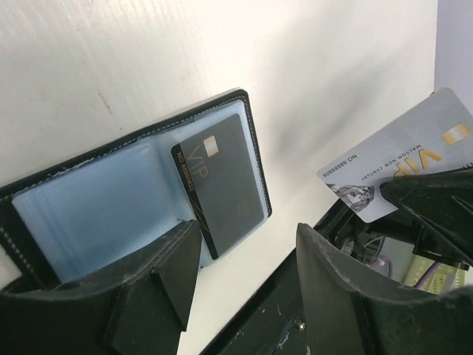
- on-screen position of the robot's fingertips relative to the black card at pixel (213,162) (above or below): Below
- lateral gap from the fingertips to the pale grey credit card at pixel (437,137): Right: 10.0 cm
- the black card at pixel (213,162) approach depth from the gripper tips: 5.6 cm
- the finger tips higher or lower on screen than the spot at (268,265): Higher
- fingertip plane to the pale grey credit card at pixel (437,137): 4.6 cm
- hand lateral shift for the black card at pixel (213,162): Left: 2.3 cm
